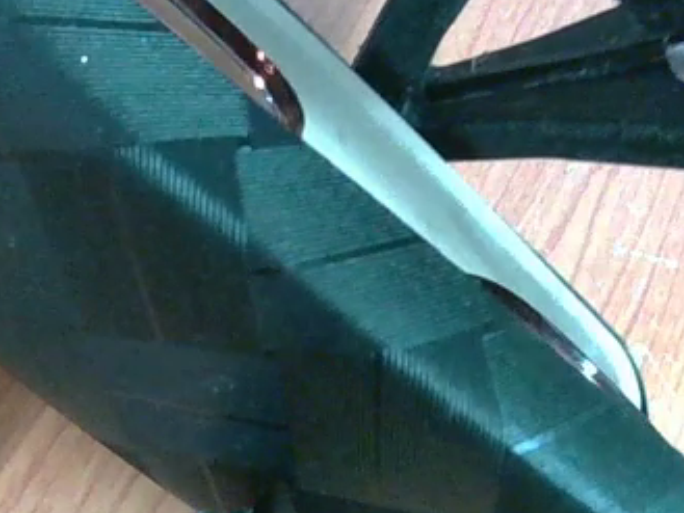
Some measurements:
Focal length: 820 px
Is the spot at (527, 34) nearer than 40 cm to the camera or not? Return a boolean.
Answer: true
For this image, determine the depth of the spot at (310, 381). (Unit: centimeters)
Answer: about 7.1 cm
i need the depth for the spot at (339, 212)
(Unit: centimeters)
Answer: about 6.7 cm
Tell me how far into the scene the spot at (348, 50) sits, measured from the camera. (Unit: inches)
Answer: about 6.8 in
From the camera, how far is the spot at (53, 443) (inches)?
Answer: about 4.9 in
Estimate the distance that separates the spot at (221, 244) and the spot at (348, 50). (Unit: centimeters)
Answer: about 11.8 cm
